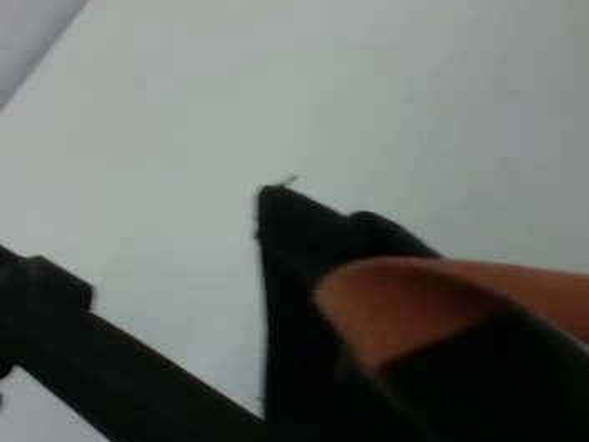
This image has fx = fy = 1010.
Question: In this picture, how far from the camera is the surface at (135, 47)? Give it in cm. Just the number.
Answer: 67.4

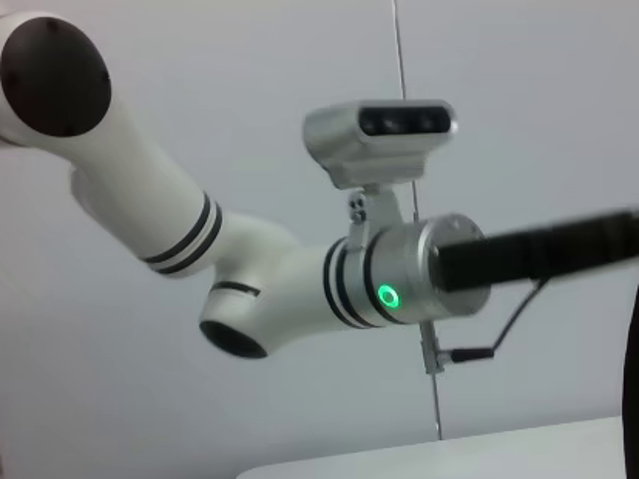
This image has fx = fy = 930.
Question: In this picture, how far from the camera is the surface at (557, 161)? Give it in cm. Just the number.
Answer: 86.8

